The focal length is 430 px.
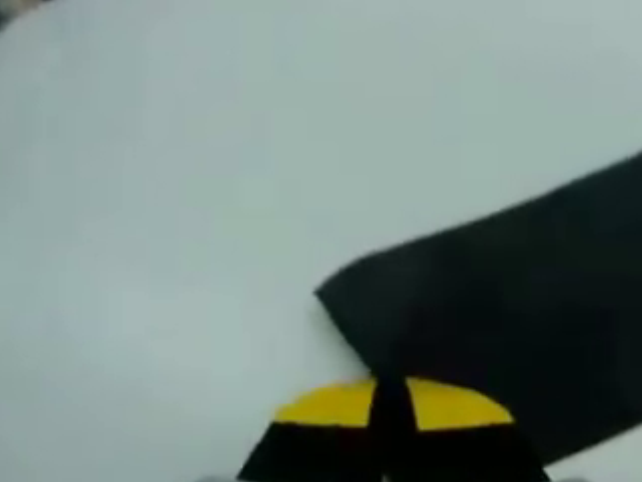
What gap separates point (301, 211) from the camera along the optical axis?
0.620ft

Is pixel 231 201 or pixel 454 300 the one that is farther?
pixel 231 201

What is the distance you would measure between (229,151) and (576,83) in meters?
0.206

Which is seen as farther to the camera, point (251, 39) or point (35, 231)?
point (251, 39)

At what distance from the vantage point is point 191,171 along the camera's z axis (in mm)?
230

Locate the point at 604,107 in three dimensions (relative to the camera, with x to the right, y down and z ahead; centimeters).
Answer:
(15.3, -7.1, 18.6)

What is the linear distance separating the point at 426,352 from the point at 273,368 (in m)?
0.052

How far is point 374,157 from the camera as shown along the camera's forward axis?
0.200 m

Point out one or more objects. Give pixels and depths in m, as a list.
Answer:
- grey sleeve (612, 282): 0.126 m

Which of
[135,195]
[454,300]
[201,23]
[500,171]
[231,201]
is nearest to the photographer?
[454,300]

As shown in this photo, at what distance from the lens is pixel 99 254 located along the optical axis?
20.6 centimetres

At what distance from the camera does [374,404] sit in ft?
0.338

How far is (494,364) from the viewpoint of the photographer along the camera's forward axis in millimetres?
122

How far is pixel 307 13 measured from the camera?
35.6cm

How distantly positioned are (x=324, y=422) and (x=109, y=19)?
2.453 feet

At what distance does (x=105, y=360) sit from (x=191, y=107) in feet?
0.610

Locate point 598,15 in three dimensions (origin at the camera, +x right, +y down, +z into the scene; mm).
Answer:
(223, -184, 259)

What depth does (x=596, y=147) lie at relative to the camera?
0.556 ft
